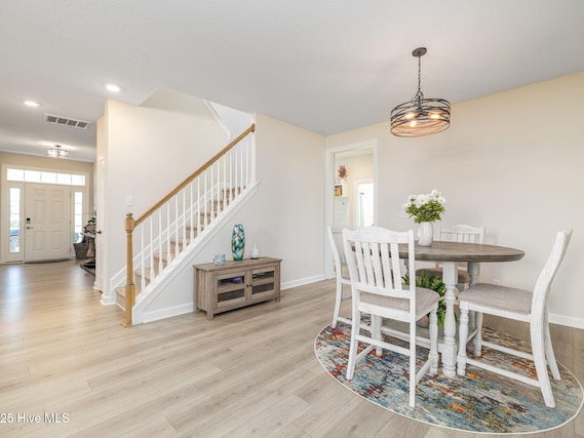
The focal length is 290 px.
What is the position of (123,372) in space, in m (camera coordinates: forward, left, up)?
(2.07, 1.19, -1.09)

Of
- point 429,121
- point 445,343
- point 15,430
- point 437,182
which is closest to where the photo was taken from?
point 15,430

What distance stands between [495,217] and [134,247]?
4.55 meters

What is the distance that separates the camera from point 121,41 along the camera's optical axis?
2.46 m

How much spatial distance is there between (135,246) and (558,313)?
503cm

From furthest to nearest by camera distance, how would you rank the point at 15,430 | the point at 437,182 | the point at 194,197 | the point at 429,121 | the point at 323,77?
1. the point at 194,197
2. the point at 437,182
3. the point at 323,77
4. the point at 429,121
5. the point at 15,430

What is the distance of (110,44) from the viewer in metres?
2.51

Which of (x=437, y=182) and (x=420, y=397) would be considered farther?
(x=437, y=182)

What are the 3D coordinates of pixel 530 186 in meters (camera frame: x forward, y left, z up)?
(3.03, -2.62, 0.36)

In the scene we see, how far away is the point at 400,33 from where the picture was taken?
7.25ft

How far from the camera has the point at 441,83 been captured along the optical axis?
303cm

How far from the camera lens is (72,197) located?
7.80 meters

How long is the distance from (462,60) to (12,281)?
7077 mm

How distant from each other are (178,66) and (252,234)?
2170 millimetres

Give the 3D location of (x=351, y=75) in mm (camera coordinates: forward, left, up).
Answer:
(2916, -617, 1478)

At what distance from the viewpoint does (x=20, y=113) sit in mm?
4375

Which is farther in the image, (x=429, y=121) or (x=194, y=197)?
(x=194, y=197)

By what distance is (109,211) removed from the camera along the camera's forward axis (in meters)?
3.75

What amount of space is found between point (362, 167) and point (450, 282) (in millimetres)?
5230

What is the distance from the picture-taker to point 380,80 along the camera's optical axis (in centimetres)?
300

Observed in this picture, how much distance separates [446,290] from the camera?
6.75 ft

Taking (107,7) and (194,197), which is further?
(194,197)

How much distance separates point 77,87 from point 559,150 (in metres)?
5.34
